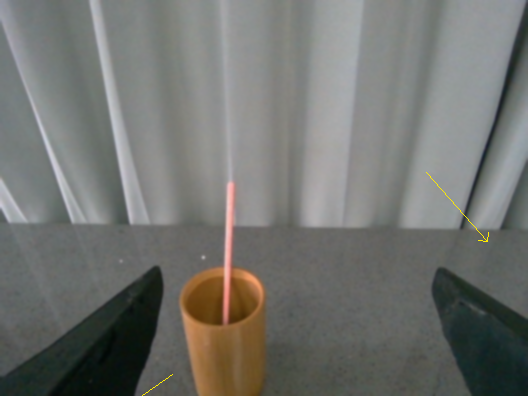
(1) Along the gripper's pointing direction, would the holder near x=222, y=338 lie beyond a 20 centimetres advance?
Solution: nope
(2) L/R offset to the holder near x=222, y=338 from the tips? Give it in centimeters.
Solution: left 4.5 centimetres
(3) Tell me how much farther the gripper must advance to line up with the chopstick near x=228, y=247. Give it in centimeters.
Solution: about 19.3 centimetres
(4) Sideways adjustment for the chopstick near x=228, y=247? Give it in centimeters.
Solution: left 4.6 centimetres
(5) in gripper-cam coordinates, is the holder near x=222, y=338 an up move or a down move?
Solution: down
